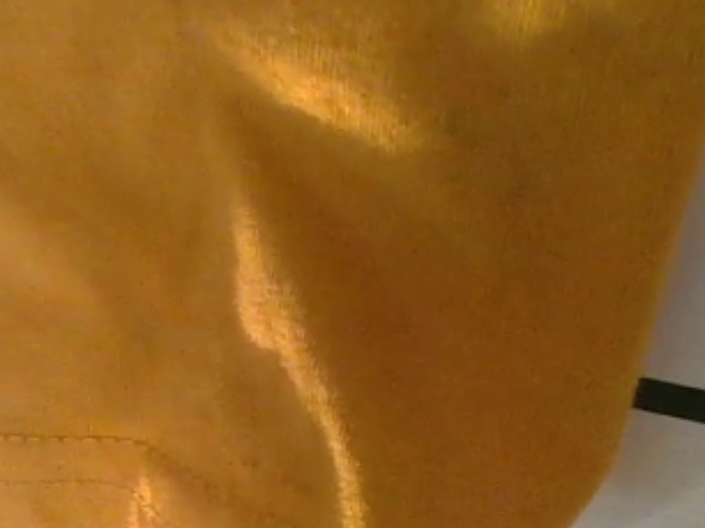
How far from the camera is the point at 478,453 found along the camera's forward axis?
3.70 inches

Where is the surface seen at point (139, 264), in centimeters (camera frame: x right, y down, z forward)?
(-2.5, 0.0, 10.6)

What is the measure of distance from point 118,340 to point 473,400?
0.04 m

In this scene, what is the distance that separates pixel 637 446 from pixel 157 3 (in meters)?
0.07

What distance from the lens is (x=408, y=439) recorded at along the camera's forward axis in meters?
0.09

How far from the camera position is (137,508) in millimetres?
115

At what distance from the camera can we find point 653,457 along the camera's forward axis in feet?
0.32

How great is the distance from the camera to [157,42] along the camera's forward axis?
0.311 ft

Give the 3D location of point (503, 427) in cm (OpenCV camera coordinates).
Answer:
(1.5, 1.7, 9.3)

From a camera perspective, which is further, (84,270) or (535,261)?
(84,270)

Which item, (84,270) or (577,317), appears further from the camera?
(84,270)

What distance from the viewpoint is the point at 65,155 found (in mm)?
104

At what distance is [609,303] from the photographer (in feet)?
0.29

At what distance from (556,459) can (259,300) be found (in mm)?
35

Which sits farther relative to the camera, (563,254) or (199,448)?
(199,448)

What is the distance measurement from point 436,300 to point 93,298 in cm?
4.4

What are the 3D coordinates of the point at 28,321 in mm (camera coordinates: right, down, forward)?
(-42, 7, 115)

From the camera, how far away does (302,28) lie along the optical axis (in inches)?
3.46

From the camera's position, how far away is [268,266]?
9.6 centimetres

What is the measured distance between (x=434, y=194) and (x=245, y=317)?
0.086 ft
